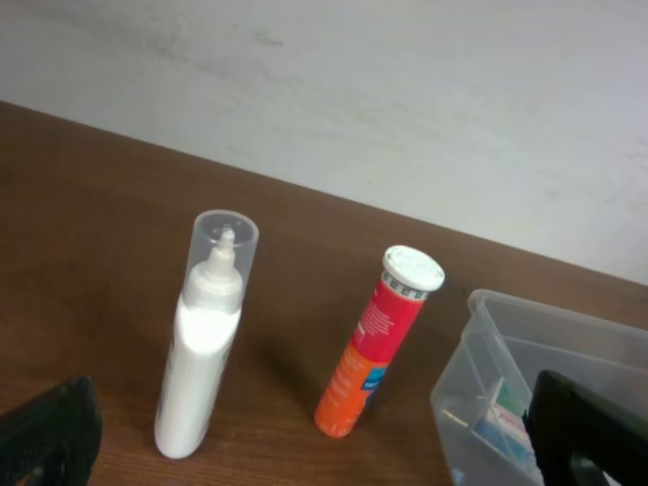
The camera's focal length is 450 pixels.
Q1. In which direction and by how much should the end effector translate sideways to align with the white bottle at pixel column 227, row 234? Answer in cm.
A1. Left 4.0 centimeters.

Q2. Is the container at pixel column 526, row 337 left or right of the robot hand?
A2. Right.

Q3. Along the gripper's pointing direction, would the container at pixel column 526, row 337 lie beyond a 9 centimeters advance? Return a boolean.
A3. True

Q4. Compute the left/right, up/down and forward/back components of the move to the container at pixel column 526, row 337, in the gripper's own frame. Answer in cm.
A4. Right 15.4 centimeters, then down 13.6 centimeters, then forward 19.2 centimeters.

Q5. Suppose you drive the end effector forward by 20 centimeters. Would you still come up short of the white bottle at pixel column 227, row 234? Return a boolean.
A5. False

